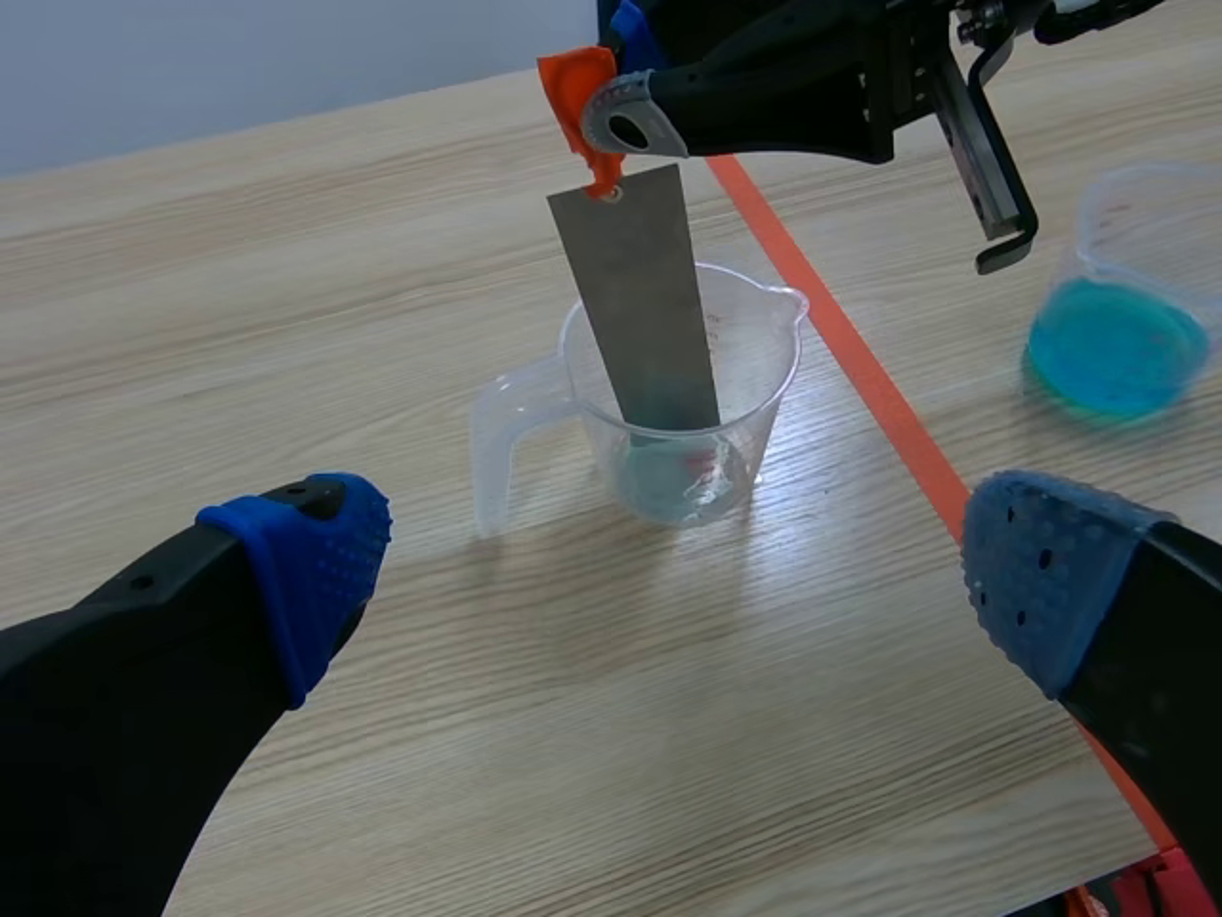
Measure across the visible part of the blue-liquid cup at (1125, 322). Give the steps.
Actual size ≈ 11.4 cm
Endpoints: (1125, 170), (1125, 415)
Size in the image = 415 - 170 = 245 px
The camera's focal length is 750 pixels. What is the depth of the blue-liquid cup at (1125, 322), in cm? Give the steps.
Depth = focal length * actual size / size in the image = 750 * 11.4 / 245 = 34.9 cm
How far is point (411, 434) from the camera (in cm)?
38.5
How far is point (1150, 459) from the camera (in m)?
0.354
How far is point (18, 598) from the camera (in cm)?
34.2
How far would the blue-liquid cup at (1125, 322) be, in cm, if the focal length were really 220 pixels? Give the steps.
Depth = focal length * actual size / size in the image = 220 * 11.4 / 245 = 10.2 cm
